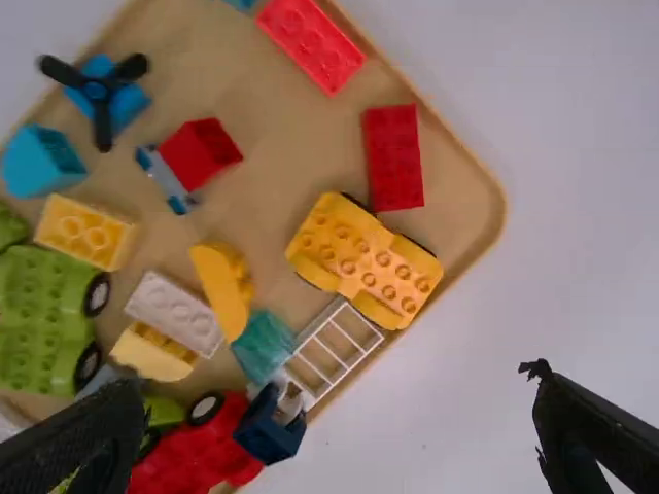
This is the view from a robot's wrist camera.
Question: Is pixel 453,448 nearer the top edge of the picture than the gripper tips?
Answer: no

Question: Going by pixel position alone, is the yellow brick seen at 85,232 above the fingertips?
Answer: yes

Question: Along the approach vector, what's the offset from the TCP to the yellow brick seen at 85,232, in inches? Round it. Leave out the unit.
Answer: 6

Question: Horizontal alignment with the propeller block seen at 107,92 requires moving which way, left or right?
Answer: left

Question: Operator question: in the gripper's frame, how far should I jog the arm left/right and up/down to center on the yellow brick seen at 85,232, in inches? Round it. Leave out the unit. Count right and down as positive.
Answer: [-6, 1]

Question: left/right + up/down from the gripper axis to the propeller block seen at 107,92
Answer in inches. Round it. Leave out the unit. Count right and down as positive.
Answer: [-5, -2]

